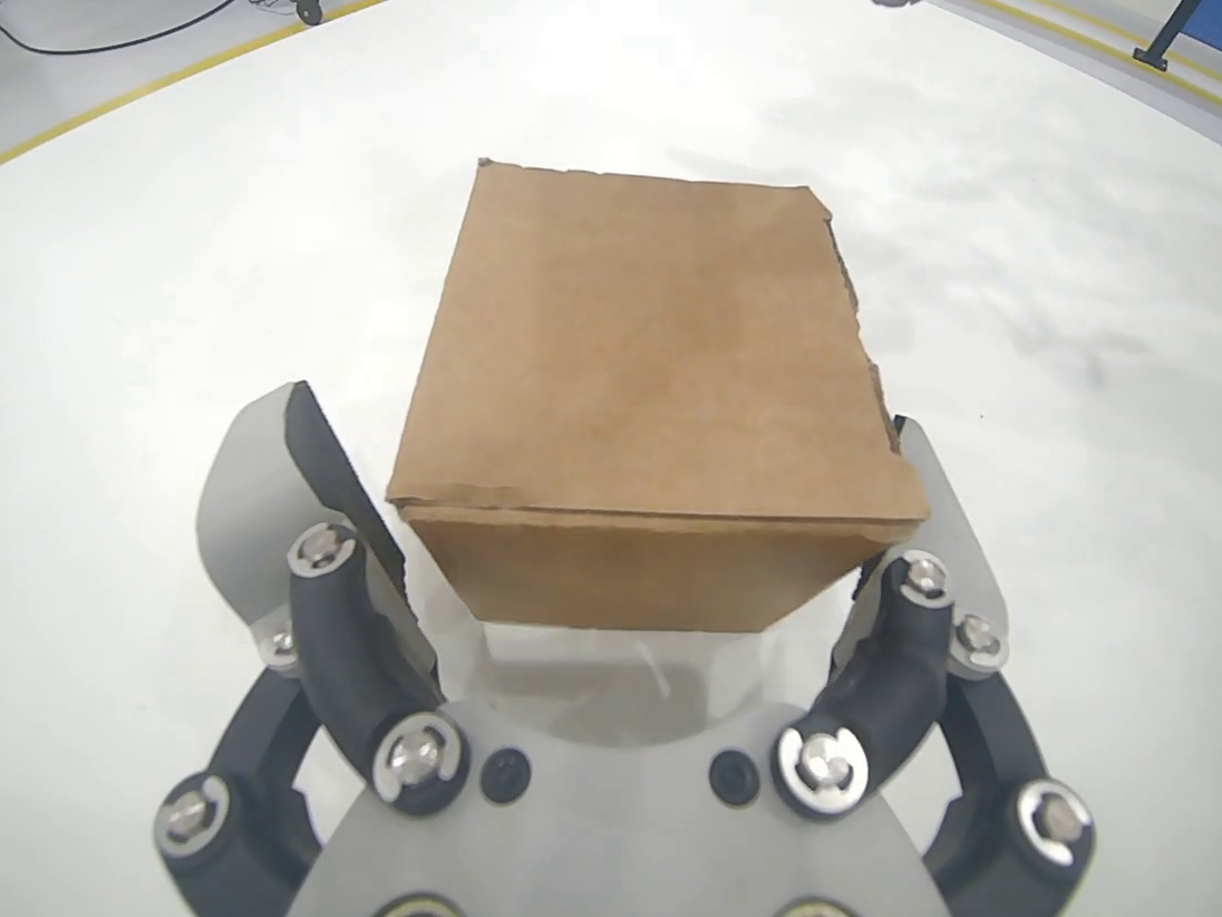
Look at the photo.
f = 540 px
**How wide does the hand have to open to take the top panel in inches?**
3.1 inches

